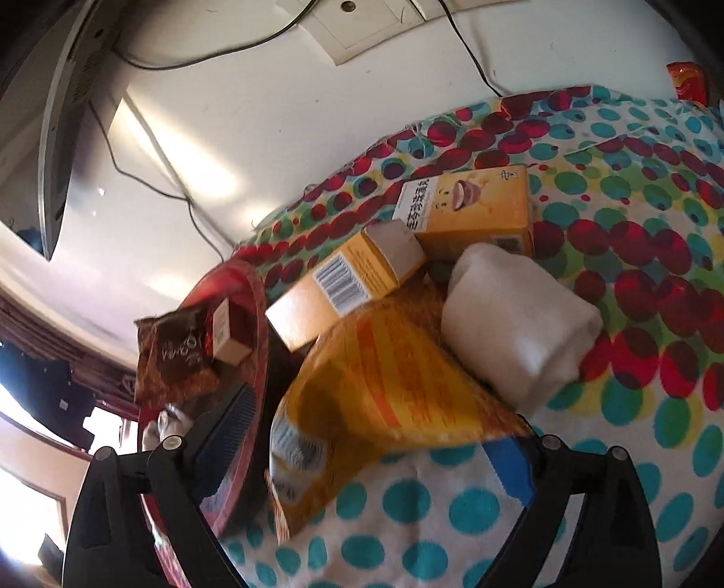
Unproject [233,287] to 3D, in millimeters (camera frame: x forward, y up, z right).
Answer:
(314, 24, -155)

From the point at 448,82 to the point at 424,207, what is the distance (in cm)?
13.7

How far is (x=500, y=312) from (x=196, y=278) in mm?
520

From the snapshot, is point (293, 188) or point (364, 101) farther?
point (293, 188)

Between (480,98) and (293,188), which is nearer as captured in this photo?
(480,98)

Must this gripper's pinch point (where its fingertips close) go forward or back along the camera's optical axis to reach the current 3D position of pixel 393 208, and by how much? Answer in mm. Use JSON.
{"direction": "forward", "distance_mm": 91}

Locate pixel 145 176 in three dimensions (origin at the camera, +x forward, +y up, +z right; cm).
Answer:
(25.3, 17.1, -28.1)

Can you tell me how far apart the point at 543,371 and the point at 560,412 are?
4.9cm

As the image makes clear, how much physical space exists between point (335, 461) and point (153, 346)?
0.25 metres

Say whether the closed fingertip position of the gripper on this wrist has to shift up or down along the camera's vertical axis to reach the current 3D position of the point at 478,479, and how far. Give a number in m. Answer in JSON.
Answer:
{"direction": "down", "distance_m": 0.042}

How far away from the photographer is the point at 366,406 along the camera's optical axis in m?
0.09

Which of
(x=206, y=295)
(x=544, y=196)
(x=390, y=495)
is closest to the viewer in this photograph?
(x=390, y=495)

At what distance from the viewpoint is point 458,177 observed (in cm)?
15.1

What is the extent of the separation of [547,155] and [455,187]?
0.303 feet

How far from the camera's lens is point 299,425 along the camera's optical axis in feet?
0.30

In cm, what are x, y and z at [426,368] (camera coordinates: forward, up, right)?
(8.5, -1.9, 2.0)

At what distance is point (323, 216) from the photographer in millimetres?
276

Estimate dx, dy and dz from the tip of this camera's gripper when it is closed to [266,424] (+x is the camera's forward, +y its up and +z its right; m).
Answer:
(0.029, -0.038, -0.061)

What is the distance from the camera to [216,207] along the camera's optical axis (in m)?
0.31

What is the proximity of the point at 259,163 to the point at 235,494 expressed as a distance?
11.83 inches

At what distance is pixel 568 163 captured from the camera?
137 mm

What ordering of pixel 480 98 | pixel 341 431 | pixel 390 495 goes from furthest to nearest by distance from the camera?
pixel 480 98 → pixel 390 495 → pixel 341 431

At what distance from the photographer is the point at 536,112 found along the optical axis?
0.554ft

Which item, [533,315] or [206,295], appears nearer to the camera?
[533,315]

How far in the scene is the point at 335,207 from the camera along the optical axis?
0.887 ft

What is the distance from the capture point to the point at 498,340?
84 millimetres

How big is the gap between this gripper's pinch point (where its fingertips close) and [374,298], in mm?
41
